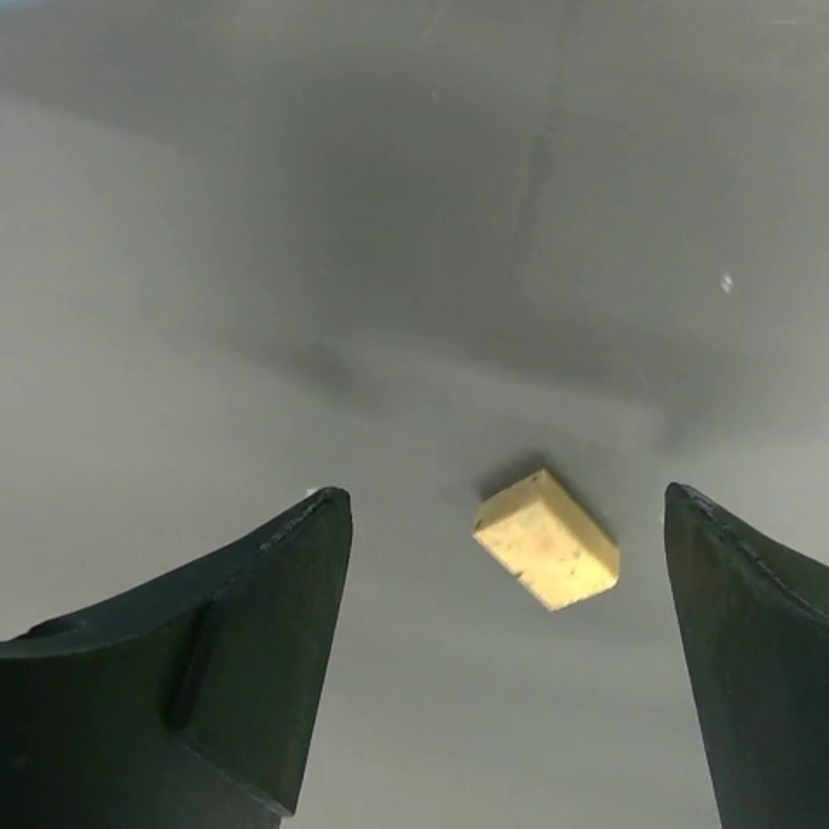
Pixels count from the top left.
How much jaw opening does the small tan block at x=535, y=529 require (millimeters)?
24
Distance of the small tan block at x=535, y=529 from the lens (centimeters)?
16
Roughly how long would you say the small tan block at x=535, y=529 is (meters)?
0.03
